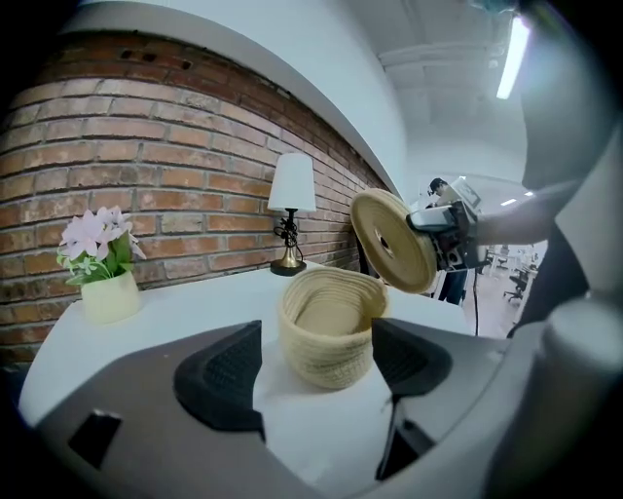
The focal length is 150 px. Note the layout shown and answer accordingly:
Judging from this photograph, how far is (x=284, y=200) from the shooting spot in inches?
16.19

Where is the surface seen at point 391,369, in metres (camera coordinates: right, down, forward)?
(0.045, 0.071, 0.066)

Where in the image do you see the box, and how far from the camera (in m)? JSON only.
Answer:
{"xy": [326, 326], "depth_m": 0.247}

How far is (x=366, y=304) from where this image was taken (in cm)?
25.4

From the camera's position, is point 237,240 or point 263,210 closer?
point 237,240

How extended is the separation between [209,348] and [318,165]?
2.590 ft

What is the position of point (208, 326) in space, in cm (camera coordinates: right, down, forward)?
(-18.5, 13.8, 20.8)

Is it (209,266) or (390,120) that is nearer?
(209,266)

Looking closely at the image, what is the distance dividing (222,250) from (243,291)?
0.532 feet

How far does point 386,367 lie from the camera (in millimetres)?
70

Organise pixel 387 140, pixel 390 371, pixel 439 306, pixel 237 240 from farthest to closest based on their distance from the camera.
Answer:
pixel 387 140, pixel 237 240, pixel 439 306, pixel 390 371

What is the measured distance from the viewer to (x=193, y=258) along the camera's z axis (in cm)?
34.8

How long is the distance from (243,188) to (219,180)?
0.267ft

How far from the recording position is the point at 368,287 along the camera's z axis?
254mm

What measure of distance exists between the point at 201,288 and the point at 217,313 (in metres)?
0.128

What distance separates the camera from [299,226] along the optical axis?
0.658 metres

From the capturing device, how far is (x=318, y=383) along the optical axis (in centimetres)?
12.8

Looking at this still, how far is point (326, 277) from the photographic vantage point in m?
0.301
